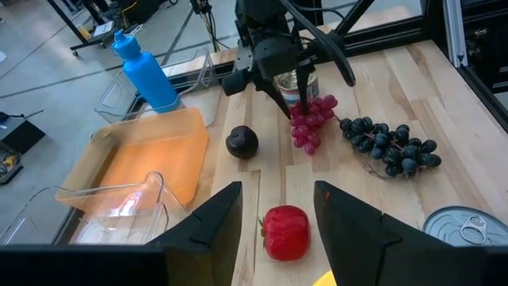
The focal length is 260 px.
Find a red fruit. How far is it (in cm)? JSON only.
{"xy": [284, 223], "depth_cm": 30.8}
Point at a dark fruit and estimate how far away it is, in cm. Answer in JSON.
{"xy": [242, 143], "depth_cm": 44.4}
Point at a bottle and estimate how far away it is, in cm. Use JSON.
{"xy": [144, 71], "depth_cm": 55.8}
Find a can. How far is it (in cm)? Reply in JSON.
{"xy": [461, 226], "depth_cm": 27.8}
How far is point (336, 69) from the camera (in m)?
0.568
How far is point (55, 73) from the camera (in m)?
3.783
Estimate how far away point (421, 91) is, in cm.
45.6
